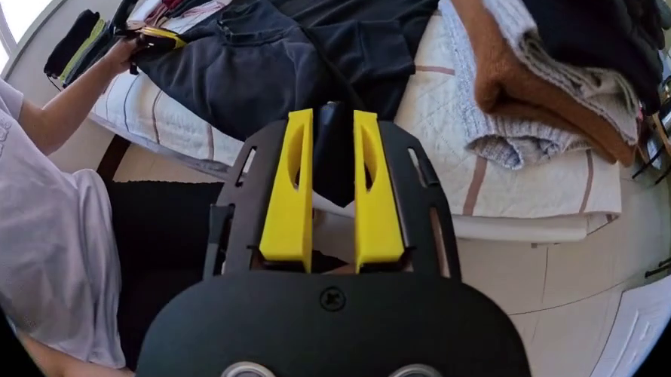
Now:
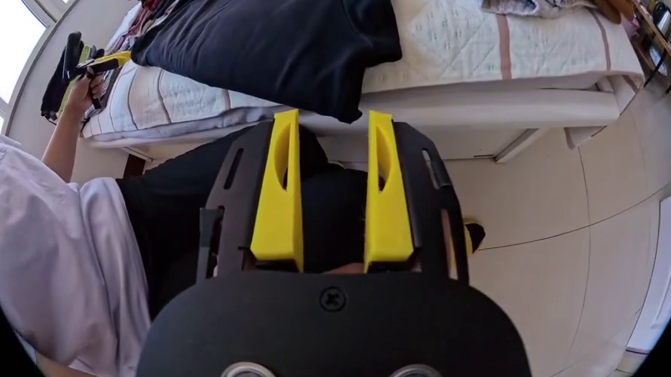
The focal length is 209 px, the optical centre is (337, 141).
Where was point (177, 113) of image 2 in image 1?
[166, 139]
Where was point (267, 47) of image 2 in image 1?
[253, 126]
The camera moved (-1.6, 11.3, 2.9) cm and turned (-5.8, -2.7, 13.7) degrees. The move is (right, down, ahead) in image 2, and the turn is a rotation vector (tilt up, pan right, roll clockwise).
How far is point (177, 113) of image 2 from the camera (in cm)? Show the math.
Match in image 1: (166, 139)
Lens distortion: too large to triangulate
Depth ~ 39.9 cm
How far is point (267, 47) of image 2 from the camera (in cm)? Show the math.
Match in image 1: (253, 126)
Lens distortion: too large to triangulate
Depth ~ 28.1 cm
